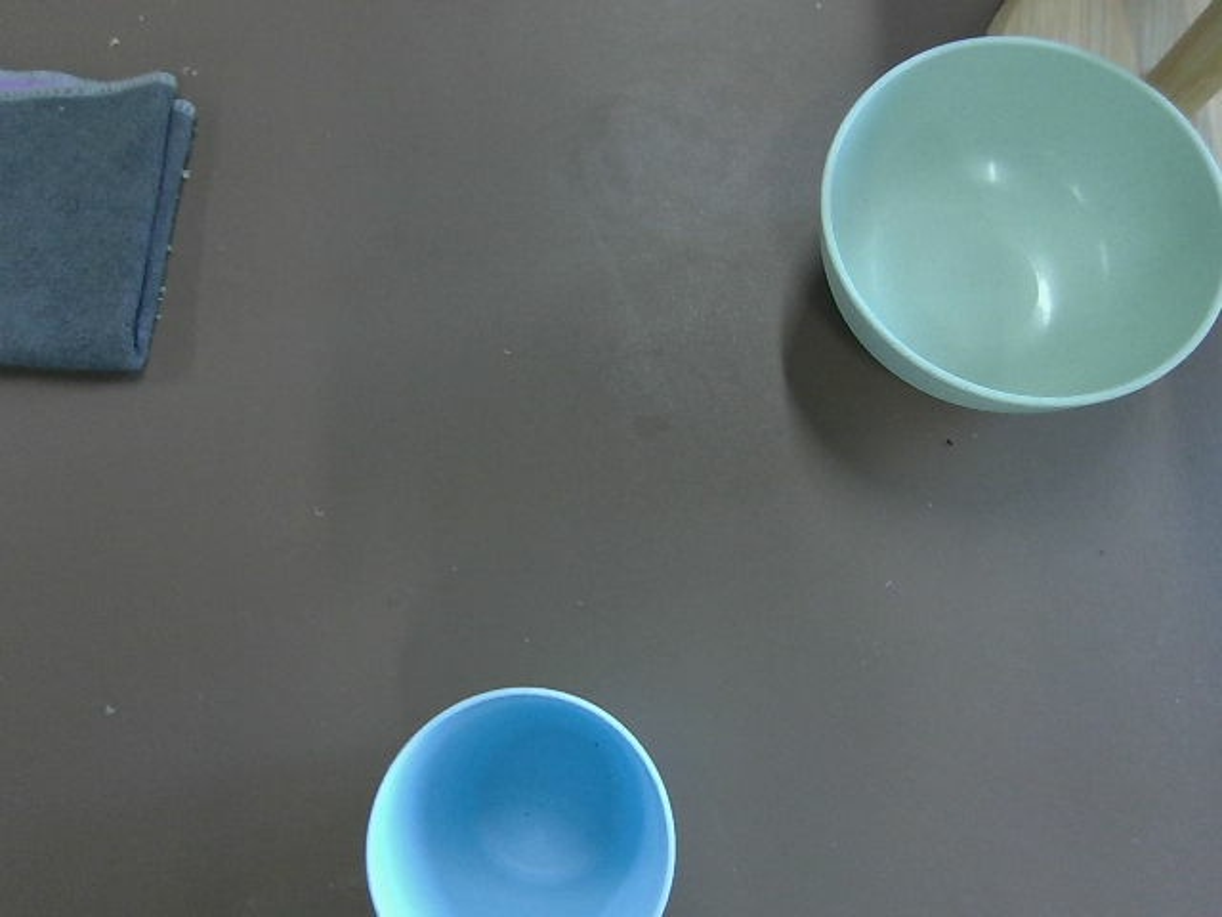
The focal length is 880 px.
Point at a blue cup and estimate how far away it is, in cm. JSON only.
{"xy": [524, 807], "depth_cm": 30.0}
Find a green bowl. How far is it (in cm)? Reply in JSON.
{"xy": [1024, 201], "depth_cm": 33.6}
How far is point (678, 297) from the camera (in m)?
0.345
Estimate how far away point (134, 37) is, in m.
0.377
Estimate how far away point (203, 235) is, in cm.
35.4
